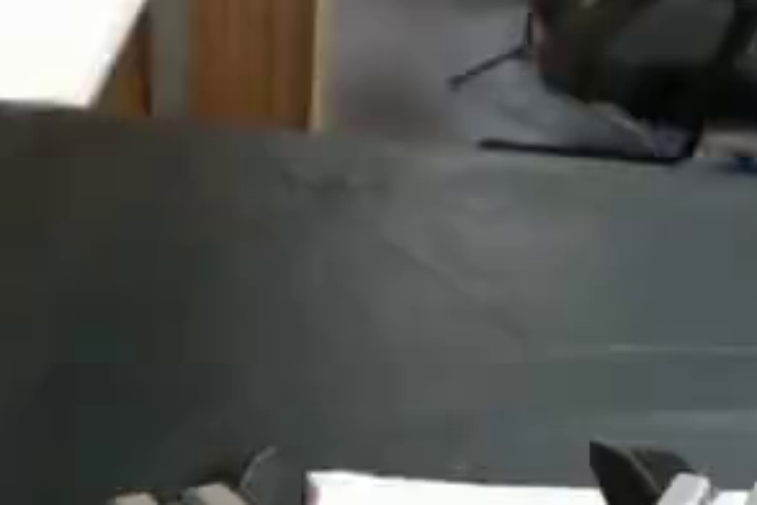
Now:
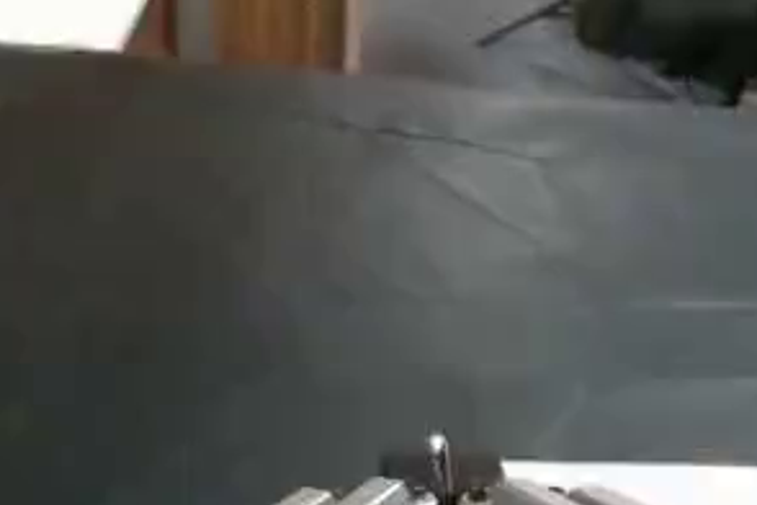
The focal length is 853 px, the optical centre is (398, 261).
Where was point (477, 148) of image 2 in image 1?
[422, 198]
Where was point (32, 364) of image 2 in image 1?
[6, 397]
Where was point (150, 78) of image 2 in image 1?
[122, 135]
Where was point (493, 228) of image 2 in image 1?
[432, 273]
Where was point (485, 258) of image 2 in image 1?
[423, 301]
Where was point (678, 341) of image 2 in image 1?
[594, 376]
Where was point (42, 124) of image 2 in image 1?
[19, 175]
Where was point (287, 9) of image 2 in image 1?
[257, 55]
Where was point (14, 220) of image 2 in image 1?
out of view
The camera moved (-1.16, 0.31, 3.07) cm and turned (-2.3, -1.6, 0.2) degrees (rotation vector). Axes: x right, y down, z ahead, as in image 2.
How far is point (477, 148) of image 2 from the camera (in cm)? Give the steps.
Same point in image 1: (422, 198)
Lens distortion: small
Without the rotation = (422, 198) rotated by (2.3, 1.6, -0.2) degrees = (446, 163)
Shift in x = 446 - 477 = -31 px
Pixels from centre = 446 - 398 = 48 px
Depth = (focal length * move right - pixels from centre * move ahead) / shift = (853 * (-1.16) - 48 * 3.07) / (-31) = (-989.48 - 147.36) / (-31) = -1136.84 / (-31) = 36.7 cm
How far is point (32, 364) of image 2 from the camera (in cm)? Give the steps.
Same point in image 1: (6, 397)
Lens distortion: small
Without the rotation = (6, 397) rotated by (2.3, 1.6, -0.2) degrees = (37, 362)
Shift in x = 37 - 32 = 5 px, too small to triangulate
Estimated depth ≈ 24.5 cm
